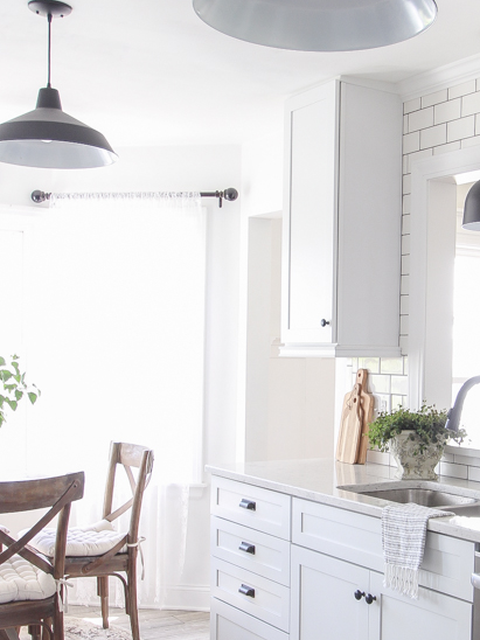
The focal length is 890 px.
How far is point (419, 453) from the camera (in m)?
3.367
